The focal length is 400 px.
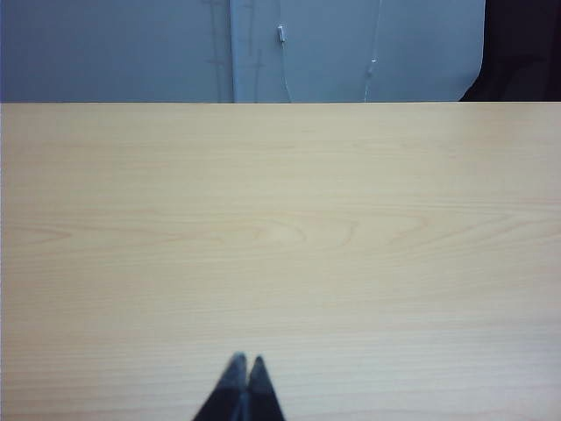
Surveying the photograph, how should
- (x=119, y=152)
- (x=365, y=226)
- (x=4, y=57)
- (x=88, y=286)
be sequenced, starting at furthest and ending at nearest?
1. (x=4, y=57)
2. (x=119, y=152)
3. (x=365, y=226)
4. (x=88, y=286)

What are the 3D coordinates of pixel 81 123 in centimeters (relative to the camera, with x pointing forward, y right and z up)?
(61.0, -31.4, 13.5)

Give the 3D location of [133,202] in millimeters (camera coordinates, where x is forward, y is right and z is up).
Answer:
(427, -165, 10)

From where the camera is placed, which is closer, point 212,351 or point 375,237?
point 212,351

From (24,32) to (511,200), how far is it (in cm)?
135.1

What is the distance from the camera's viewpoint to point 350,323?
11.45 inches

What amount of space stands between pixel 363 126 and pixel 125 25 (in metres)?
0.907

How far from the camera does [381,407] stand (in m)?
0.237

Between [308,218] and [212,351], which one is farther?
[308,218]

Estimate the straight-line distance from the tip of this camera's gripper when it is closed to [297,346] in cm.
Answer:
18.7

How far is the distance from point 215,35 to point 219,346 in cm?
114.1

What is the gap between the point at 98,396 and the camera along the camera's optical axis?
241 mm

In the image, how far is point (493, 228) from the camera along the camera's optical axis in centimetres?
39.5

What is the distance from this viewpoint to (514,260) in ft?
1.160

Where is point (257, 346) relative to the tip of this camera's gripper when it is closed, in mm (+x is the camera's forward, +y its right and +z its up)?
(178, -12, -54)

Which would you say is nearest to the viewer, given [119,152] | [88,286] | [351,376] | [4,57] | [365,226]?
[351,376]

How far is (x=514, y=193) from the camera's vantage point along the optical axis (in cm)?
45.6

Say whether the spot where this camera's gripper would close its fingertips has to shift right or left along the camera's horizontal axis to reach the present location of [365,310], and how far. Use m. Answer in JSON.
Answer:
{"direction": "right", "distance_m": 0.068}

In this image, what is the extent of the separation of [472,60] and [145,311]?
4.239 ft

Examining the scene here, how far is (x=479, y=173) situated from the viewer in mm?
498

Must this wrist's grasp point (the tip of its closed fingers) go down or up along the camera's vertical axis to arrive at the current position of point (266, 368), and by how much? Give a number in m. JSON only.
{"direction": "down", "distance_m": 0.064}

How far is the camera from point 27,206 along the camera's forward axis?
41.5 centimetres

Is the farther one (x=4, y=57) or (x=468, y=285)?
(x=4, y=57)

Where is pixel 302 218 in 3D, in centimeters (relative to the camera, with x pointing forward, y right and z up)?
(40.4, 1.5, -0.7)

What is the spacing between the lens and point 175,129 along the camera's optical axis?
60.3cm

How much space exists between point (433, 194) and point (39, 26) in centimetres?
125.0

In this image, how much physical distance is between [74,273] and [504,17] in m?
1.009
